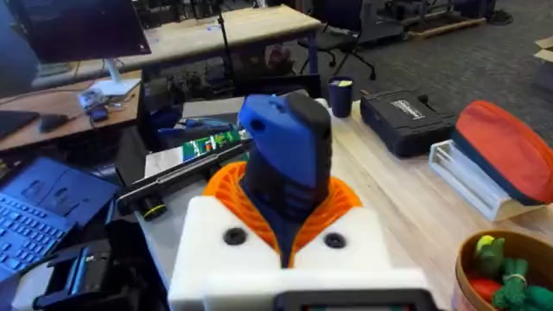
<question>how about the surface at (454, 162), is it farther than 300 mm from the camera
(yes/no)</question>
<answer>yes</answer>
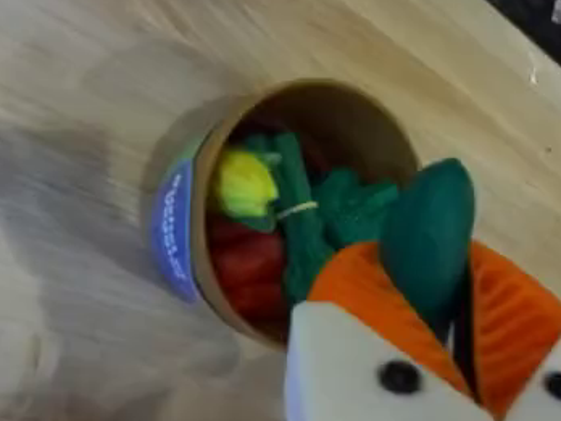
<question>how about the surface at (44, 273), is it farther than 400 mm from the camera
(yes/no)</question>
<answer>no</answer>
